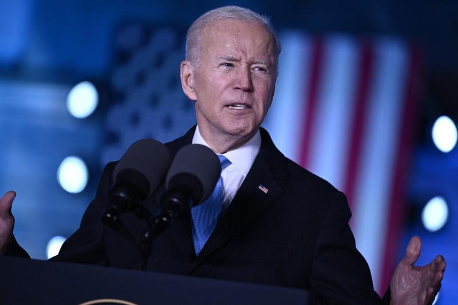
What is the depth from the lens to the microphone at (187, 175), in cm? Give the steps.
Edge pixels: (205, 146), (173, 216)
Real size across the line of sight ≈ 12.8 cm
Size in the image = √((205 − 173)² + (216 − 146)²) = 77 px
Focal length ≈ 3650 px
Distance = focal length × real size / size in the image = 3650 × 12.8 / 77 = 606.8 cm
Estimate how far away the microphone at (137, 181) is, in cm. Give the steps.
Edge pixels: (164, 144), (104, 221)
Real size across the line of sight ≈ 16.3 cm
Size in the image = √((164 − 104)² + (221 − 144)²) = 98 px
Distance = focal length × real size / size in the image = 3650 × 16.3 / 98 = 607.1 cm
